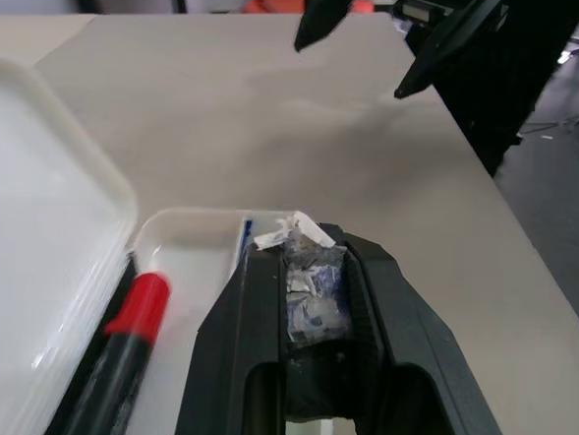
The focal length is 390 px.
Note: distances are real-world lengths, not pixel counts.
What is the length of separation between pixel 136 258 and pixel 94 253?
19 millimetres

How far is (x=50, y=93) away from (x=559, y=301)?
0.815ft

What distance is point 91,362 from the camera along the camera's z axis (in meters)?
0.150

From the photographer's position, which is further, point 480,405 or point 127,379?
point 127,379

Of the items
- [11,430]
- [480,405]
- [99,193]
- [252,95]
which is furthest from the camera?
[252,95]

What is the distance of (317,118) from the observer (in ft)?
1.026

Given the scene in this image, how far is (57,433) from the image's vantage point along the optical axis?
0.416 ft

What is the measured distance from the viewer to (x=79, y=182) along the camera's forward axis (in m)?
0.178

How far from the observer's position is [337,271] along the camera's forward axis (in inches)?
3.19

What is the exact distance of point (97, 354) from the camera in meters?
0.153

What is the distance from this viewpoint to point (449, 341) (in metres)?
0.063

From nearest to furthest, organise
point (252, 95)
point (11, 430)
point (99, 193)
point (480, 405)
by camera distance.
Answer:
point (480, 405), point (11, 430), point (99, 193), point (252, 95)

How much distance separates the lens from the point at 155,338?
16.1cm

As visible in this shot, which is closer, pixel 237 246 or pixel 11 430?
pixel 11 430

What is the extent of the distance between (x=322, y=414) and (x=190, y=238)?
149mm

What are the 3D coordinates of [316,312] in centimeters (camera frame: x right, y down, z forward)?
(0.5, 1.8, 7.4)

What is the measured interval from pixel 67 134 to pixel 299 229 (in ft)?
0.449

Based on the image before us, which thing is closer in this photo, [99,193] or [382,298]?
[382,298]

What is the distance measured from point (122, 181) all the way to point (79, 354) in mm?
89

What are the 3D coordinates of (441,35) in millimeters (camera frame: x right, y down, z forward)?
(85, -101, 218)

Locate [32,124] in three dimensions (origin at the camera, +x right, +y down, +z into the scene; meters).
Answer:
(-0.107, -0.039, 0.160)

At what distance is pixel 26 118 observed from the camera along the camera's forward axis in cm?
15.7
